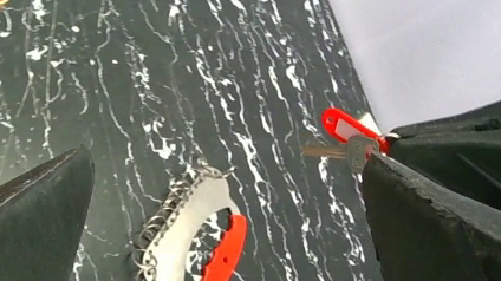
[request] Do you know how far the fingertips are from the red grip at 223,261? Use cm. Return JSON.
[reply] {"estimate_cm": 33.7}
